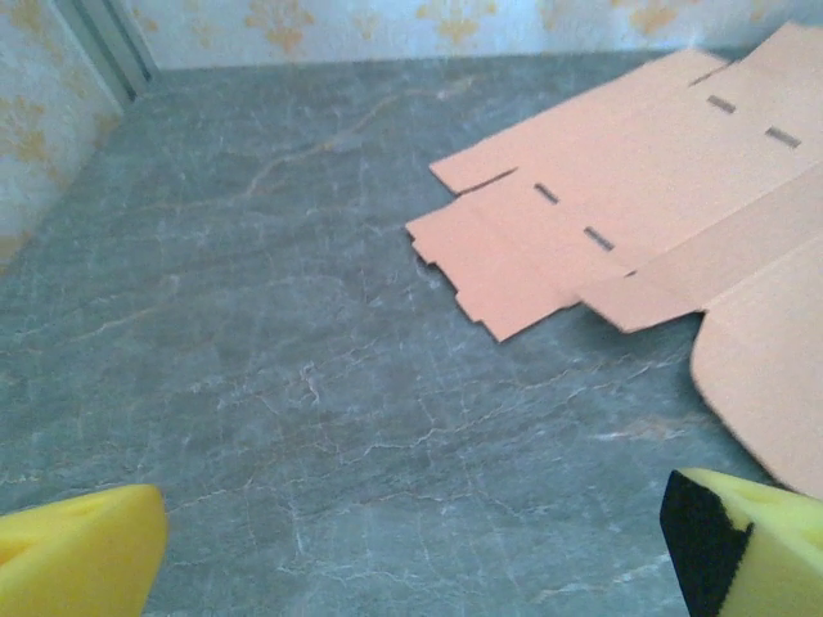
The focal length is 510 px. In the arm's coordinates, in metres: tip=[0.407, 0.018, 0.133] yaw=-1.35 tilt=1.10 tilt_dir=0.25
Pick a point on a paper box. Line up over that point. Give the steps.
Paper box: at (643, 193)
Spot straight below the gripper: (438, 595)
Offset right in the image ≈ 0.128 m
Offset up in the image ≈ 0.206 m
Image right, in the arm's axes = (cos(yaw), sin(yaw)) = (cos(-1.35), sin(-1.35)) = (0.219, -0.976)
Image up, in the arm's axes = (-sin(yaw), cos(yaw)) = (0.976, 0.219)
Move = offset right × image right + offset up × image up = 0.128 × (0.219, -0.976) + 0.206 × (0.976, 0.219) = (0.229, -0.080) m
Goal = tip + move = (0.407, 0.018) + (0.229, -0.080) = (0.636, -0.062) m
Distance to move = √(0.229² + (-0.080)²) = 0.243 m
Lined up before moving (within 0.02 m)? 0.243 ≥ 0.02, so no
